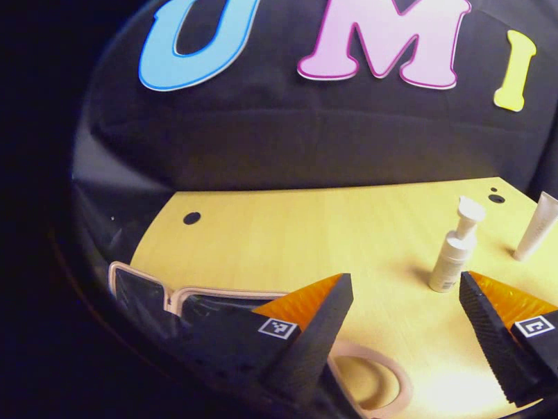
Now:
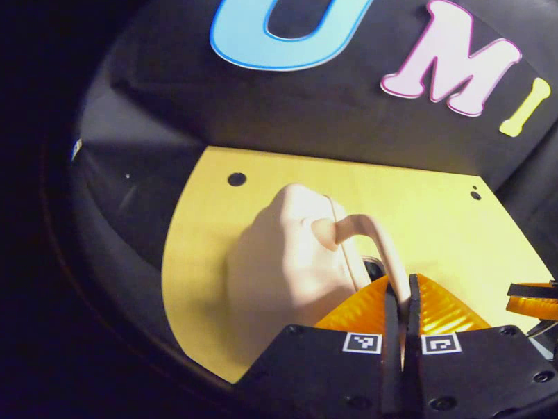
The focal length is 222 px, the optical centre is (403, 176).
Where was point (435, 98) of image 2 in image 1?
[379, 72]
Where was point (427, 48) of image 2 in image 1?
[338, 17]
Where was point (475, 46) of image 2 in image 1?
[402, 3]
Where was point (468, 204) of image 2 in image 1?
[488, 210]
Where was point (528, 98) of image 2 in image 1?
[511, 57]
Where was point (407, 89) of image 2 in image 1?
[334, 69]
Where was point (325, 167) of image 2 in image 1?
[287, 195]
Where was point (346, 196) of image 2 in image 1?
[311, 225]
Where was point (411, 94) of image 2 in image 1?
[344, 74]
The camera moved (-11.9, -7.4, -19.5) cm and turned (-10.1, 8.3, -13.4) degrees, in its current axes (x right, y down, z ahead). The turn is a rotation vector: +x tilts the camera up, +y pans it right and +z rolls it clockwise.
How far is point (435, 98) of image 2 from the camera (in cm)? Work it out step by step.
Match in image 1: (379, 72)
Lens distortion: too large to triangulate
Depth: about 53.5 cm
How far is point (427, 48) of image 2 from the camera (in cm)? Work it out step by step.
Match in image 1: (338, 17)
Lens distortion: too large to triangulate
Depth: about 41.4 cm
